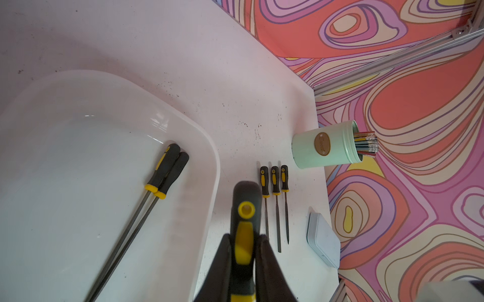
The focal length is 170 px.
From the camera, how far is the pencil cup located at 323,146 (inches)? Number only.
17.3
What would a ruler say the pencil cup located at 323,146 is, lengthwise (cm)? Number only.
15.4
